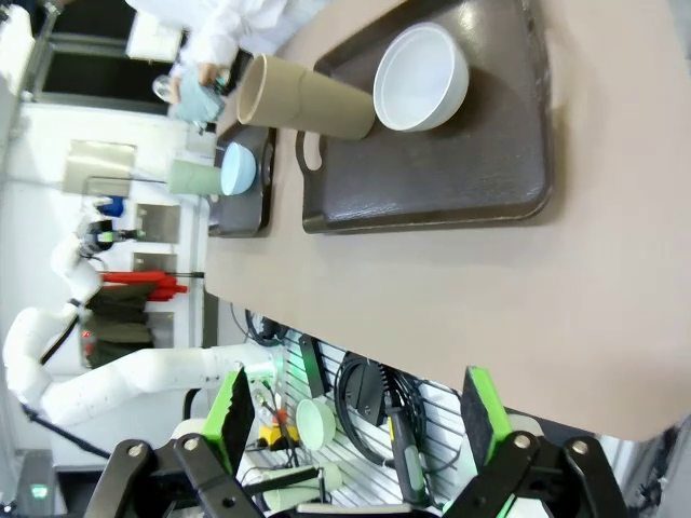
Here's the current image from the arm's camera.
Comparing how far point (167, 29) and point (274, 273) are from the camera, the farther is point (167, 29).
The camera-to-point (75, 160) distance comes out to 3.31 meters.
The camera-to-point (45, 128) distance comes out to 3.08 meters.
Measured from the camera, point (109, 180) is 3.56 meters away.
